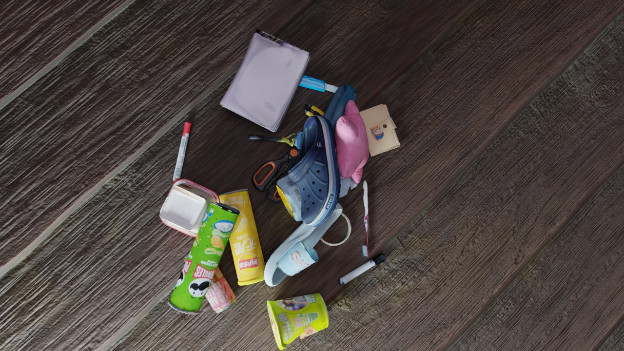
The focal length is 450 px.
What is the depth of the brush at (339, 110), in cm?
106.2
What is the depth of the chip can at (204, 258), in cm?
96.4
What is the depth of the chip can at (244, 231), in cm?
103.5
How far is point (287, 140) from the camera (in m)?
1.063
